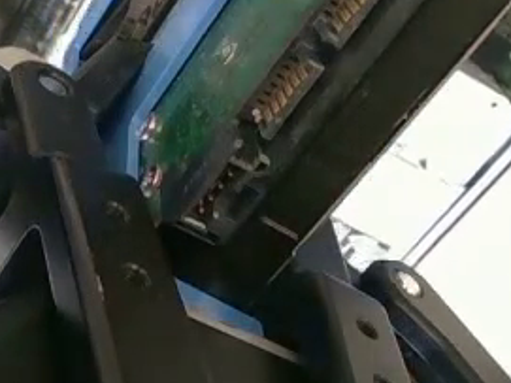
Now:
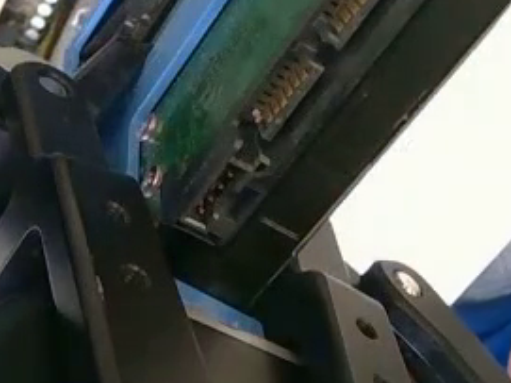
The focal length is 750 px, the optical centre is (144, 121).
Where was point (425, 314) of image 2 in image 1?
on the gripper
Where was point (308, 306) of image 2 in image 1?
on the gripper
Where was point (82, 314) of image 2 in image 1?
on the gripper
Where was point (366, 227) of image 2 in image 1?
[476, 282]
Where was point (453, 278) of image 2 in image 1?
out of view
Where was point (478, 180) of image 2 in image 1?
out of view
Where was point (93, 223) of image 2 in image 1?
on the gripper
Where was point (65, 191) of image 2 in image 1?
on the gripper
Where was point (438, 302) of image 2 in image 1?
on the gripper
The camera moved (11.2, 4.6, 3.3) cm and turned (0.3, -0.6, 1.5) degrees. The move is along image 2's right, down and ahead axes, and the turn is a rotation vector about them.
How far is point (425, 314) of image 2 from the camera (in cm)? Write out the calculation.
In image 1: it moves with the camera, so can't triangulate
Depth ≈ 11.5 cm
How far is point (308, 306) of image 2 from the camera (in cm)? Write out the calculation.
In image 1: it moves with the camera, so can't triangulate
Depth ≈ 10.3 cm
